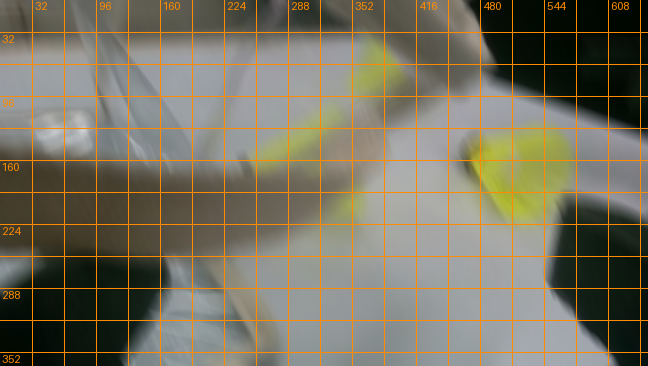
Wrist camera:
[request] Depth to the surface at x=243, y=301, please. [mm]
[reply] 168
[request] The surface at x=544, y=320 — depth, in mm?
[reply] 205
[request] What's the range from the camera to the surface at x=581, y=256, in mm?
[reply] 81
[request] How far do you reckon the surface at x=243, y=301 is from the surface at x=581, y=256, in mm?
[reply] 126
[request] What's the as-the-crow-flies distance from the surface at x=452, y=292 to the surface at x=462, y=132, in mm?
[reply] 230
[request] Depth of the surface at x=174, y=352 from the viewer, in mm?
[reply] 150
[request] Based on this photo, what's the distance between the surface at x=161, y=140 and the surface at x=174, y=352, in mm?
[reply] 188
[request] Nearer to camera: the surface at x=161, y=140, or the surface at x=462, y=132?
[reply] surface at x=161, y=140
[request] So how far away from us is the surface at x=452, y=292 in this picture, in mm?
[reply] 209
